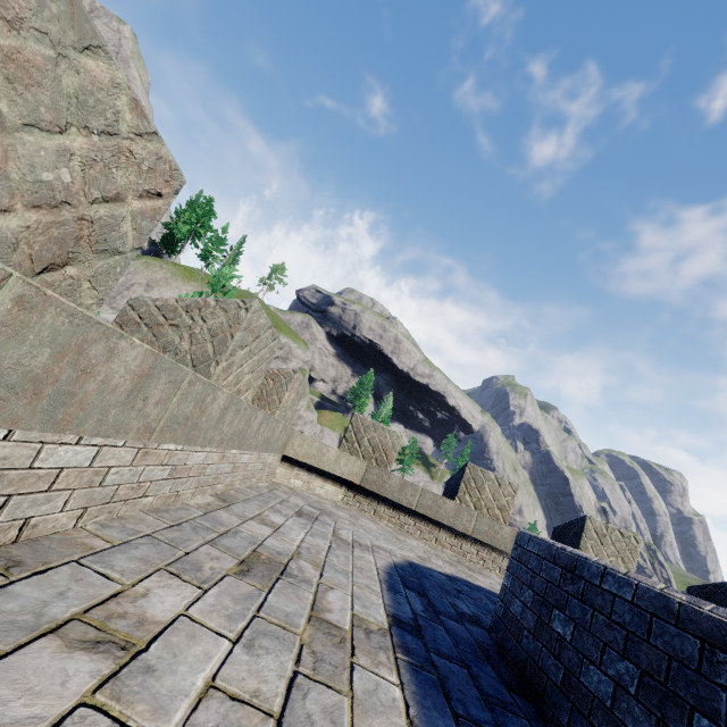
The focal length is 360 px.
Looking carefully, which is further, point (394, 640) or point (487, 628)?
point (487, 628)

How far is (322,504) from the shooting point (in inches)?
261

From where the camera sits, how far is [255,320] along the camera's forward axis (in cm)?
388

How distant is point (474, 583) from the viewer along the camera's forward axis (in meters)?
5.78

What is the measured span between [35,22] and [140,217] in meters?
0.81

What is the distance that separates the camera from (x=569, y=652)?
90.4 inches

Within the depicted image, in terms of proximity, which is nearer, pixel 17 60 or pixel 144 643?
pixel 17 60

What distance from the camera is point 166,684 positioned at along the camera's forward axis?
49.4 inches

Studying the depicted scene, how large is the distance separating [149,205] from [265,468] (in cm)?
486

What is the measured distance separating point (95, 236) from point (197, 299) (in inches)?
81.2

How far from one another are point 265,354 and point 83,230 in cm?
298

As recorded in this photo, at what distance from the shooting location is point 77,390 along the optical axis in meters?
1.64

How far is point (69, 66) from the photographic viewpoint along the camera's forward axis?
1.36m

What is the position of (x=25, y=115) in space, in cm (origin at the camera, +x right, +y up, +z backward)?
(-120, 88, -129)

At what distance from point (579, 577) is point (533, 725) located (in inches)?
34.9

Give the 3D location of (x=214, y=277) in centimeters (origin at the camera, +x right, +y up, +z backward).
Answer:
(-373, 214, -908)

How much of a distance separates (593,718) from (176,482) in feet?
10.3

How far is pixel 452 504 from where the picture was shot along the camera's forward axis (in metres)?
8.20

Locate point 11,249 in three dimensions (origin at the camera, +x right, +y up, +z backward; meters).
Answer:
(-1.37, 0.45, -1.42)

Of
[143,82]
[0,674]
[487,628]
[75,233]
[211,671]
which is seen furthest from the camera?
[143,82]

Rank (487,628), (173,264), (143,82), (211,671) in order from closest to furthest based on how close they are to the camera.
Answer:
(211,671) → (487,628) → (173,264) → (143,82)

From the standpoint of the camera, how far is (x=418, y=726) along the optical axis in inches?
65.7

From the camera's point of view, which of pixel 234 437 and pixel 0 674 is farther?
pixel 234 437
